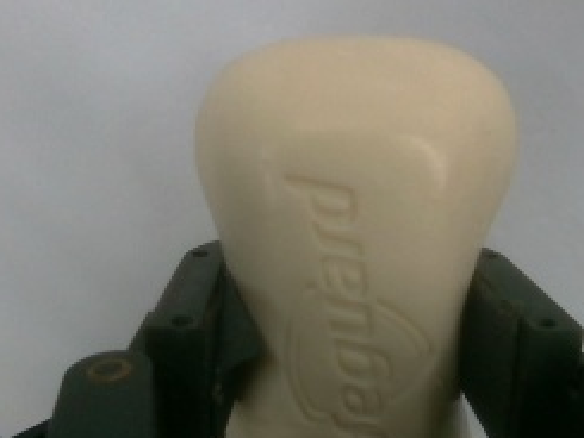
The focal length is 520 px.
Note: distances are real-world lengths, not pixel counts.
point (437, 308) / point (17, 10) distance:
11.9 centimetres
point (65, 398)–the cream soap bar seen at (358, 253) distance:
4.5 centimetres
